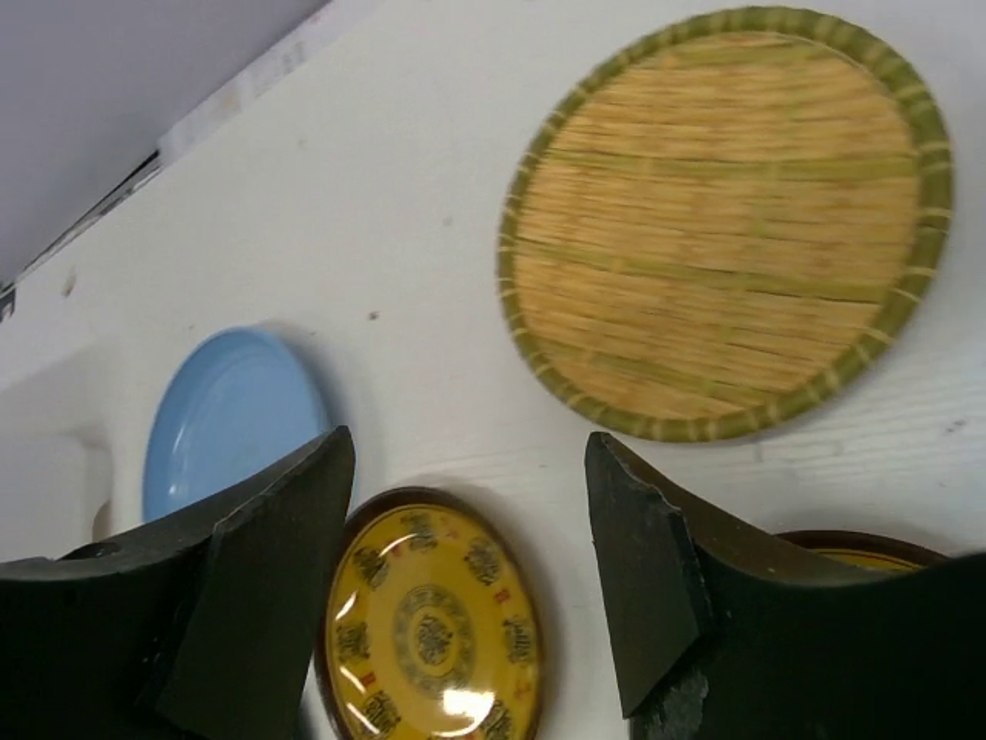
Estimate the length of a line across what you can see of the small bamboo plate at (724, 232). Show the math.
Real size ≈ 17.5 cm
Edges: (501, 224), (948, 224)
Apparent size = 948 − 501 = 447 px
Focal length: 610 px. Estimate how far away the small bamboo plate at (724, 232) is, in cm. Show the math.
Distance = focal length × real size ÷ apparent size = 610 × 17.5 ÷ 447 = 23.9 cm
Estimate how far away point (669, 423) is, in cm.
23.5
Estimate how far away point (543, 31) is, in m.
0.321
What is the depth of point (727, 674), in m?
0.063
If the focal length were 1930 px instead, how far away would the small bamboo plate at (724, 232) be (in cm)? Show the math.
Distance = focal length × real size ÷ apparent size = 1930 × 17.5 ÷ 447 = 75.6 cm
